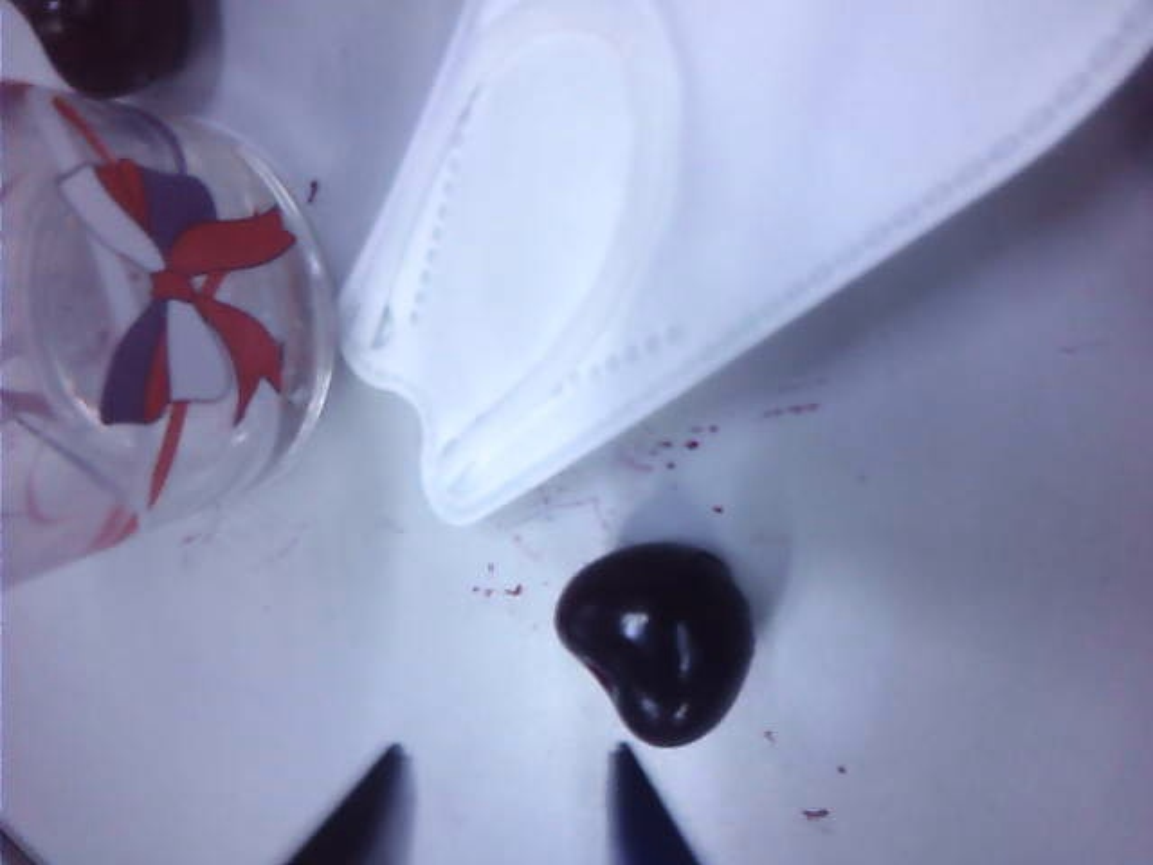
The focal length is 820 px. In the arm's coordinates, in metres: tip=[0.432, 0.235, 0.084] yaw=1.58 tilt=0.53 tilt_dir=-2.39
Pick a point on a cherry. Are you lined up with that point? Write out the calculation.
Cherry: at (658, 638)
Where the gripper would land: (599, 652)
Offset right in the image ≈ 0.009 m
Offset up in the image ≈ 0.004 m
Image right, in the arm's axes = (cos(yaw), sin(yaw)) = (cos(1.58), sin(1.58)) = (-0.009, 1.000)
Image up, in the arm's axes = (-sin(yaw), cos(yaw)) = (-1.000, -0.009)
Move = offset right × image right + offset up × image up = 0.009 × (-0.009, 1.000) + 0.004 × (-1.000, -0.009) = (-0.004, 0.009) m
New position = tip + move = (0.432, 0.235) + (-0.004, 0.009) = (0.428, 0.244) m
Length of the move = √((-0.004)² + 0.009²) = 0.010 m
Lined up (within 0.02 m)? 0.010 < 0.02, so yes
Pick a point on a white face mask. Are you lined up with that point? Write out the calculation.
White face mask: at (721, 200)
Where the gripper would land: (599, 652)
Offset right in the image ≈ 0.017 m
Offset up in the image ≈ 0.064 m
Image right, in the arm's axes = (cos(yaw), sin(yaw)) = (cos(1.58), sin(1.58)) = (-0.009, 1.000)
Image up, in the arm's axes = (-sin(yaw), cos(yaw)) = (-1.000, -0.009)
Move = offset right × image right + offset up × image up = 0.017 × (-0.009, 1.000) + 0.064 × (-1.000, -0.009) = (-0.064, 0.016) m
New position = tip + move = (0.432, 0.235) + (-0.064, 0.016) = (0.368, 0.251) m
Length of the move = √((-0.064)² + 0.016²) = 0.066 m
Lined up (within 0.02 m)? 0.066 ≥ 0.02, so no
